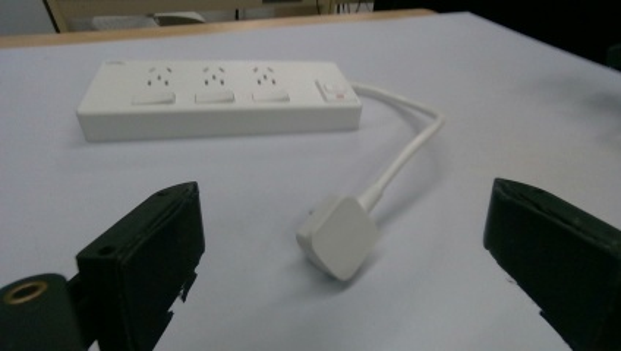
- If a cursor that belongs on the white plug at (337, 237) sat on the white power strip instead, which way would it be off, left or right?
- Left
- To make the white plug's bounding box enclose the white power strip as well, do you extend it on the left or right side?
- Left
- Reading the picture as a north-up map, is the white plug further south than the white power strip?
- Yes
